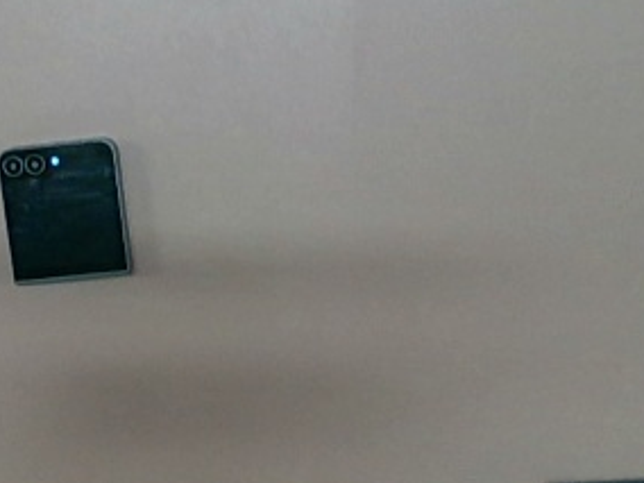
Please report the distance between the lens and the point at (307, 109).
About 52.6 cm
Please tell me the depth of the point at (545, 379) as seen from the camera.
About 57.3 cm
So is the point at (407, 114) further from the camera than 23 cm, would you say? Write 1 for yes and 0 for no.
1
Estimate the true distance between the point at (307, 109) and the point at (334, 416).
About 19.2 cm
